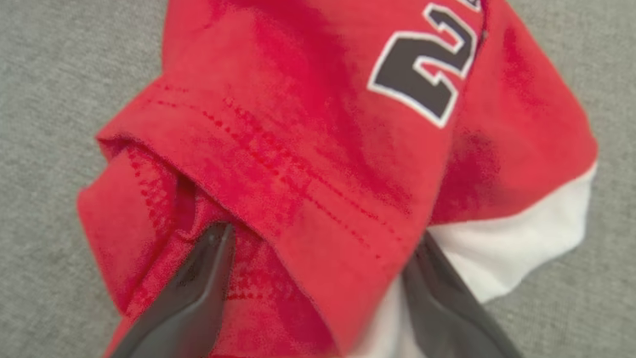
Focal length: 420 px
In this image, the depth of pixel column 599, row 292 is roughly 82 mm.
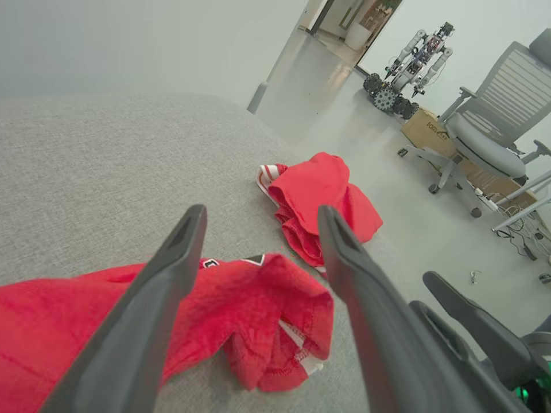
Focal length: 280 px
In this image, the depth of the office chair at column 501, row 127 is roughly 1848 mm.
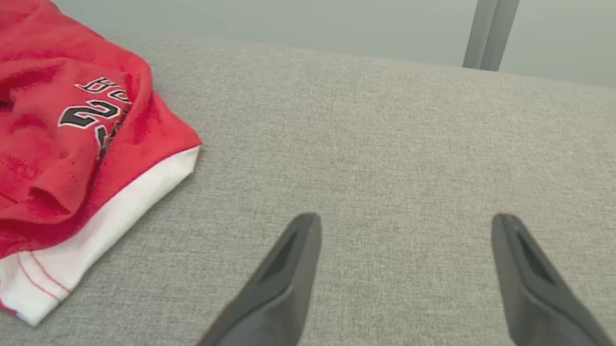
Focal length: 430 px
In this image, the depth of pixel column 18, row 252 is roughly 197 mm.
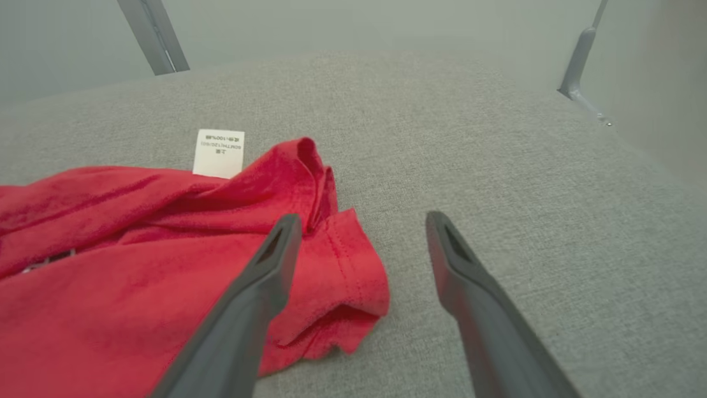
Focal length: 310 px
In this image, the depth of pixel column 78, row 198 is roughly 164 mm.
